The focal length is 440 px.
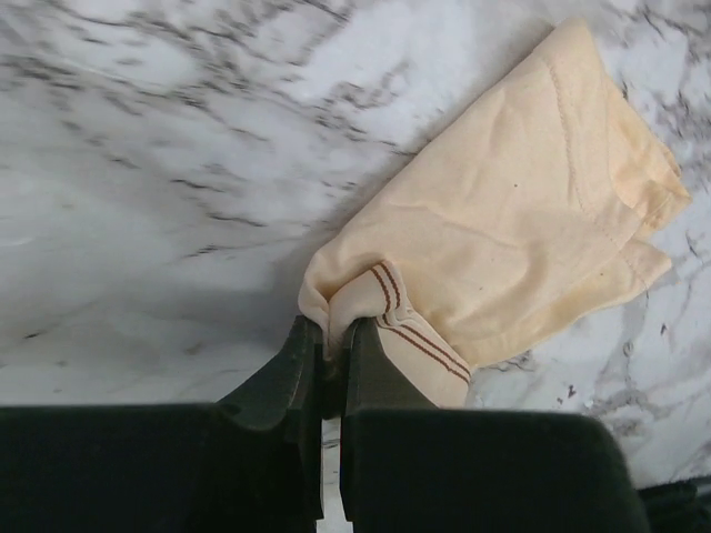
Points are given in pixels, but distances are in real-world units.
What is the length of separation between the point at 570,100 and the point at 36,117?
0.16m

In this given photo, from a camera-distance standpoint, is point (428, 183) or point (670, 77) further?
point (670, 77)

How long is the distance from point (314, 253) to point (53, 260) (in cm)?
7.4

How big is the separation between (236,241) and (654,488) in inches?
16.51

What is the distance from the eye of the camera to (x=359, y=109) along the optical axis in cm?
13.9

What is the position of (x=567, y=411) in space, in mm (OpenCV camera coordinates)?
(125, 84, 260)

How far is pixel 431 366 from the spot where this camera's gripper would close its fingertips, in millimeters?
40

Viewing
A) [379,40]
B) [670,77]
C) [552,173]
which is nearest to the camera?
[379,40]

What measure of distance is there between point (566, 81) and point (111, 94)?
5.66 inches

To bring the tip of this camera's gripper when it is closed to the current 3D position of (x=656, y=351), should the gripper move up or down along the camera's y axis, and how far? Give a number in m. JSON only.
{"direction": "down", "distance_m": 0.033}

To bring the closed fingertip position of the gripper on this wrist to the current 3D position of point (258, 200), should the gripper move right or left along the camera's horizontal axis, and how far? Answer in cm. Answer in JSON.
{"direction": "left", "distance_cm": 2.5}

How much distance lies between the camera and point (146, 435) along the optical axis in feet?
0.10

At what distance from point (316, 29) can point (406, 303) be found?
88mm

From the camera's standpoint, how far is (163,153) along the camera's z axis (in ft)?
0.39

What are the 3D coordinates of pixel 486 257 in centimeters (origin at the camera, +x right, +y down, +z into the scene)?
(4.7, -0.5, 16.1)

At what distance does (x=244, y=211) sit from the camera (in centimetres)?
13.6

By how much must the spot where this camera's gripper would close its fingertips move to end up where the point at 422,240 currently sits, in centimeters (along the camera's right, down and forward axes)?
(2.9, -3.0, 0.1)

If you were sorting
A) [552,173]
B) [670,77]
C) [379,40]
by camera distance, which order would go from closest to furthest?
[379,40] → [552,173] → [670,77]

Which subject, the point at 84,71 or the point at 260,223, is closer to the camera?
the point at 84,71

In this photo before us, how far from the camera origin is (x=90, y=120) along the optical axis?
11.0 cm

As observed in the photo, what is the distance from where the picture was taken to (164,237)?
0.13 meters

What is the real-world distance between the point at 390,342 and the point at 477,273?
4.2 centimetres

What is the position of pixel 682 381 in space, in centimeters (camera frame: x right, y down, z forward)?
(23.6, 8.0, 31.4)

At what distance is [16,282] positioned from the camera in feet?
0.38

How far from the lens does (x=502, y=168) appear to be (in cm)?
15.4

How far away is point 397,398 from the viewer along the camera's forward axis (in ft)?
0.26

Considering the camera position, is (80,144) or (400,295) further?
(400,295)
